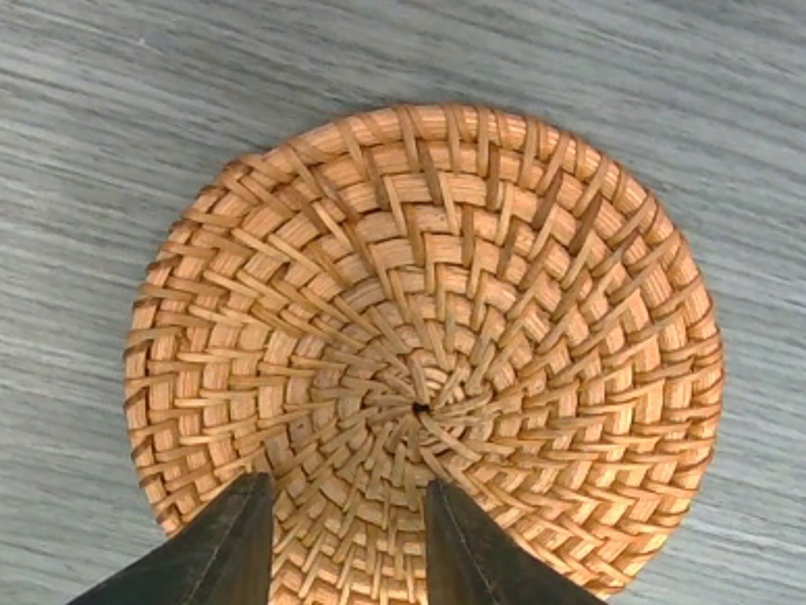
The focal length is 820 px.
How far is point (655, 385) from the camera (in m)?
0.141
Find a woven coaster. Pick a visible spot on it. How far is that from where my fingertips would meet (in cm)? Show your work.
Where the fingertips would meet: pixel (345, 493), depth ≈ 14.9 cm
Woven coaster: pixel (410, 294), depth ≈ 13.8 cm
Forward = object depth − fingertip depth = 13.8 − 14.9 = -1.1 cm
Right of the fingertips ≈ 1.1 cm
Down from the fingertips ≈ -3.5 cm
Straight-line distance = √(forward² + right² + down²) = √((-1.1)² + 1.1² + (-3.5)²) = 3.8 cm
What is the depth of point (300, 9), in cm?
12.7
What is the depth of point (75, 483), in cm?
15.6
